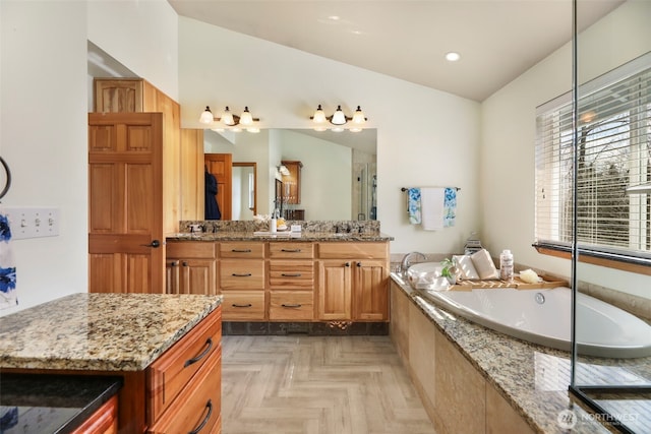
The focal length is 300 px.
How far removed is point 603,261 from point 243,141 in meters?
2.97

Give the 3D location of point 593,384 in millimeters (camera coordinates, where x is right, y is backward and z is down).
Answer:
(849, -948, 532)

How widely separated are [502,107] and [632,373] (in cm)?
238

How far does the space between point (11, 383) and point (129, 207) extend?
206cm

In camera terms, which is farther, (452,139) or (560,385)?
(452,139)

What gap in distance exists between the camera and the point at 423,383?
1713mm

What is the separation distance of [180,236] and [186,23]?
2.19 m

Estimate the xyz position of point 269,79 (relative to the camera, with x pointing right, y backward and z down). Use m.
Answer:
(-0.59, -3.11, -1.43)

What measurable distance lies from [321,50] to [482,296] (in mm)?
2615

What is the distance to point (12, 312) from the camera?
896 millimetres

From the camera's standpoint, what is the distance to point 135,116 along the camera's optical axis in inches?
94.2

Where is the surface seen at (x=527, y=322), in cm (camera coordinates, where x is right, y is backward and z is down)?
(138, -204, 72)

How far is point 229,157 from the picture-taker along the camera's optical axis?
3.20 m

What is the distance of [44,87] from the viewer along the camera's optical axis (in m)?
1.00

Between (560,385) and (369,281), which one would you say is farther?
(369,281)

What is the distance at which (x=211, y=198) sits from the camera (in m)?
3.18

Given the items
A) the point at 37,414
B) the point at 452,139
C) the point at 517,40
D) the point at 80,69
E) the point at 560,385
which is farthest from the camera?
the point at 452,139

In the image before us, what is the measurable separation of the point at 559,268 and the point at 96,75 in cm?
394

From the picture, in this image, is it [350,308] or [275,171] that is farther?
[275,171]

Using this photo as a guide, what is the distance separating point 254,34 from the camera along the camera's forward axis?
300 centimetres

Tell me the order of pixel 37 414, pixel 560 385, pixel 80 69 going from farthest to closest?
pixel 80 69, pixel 560 385, pixel 37 414

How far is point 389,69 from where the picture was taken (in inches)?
116

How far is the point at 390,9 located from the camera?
2170 mm
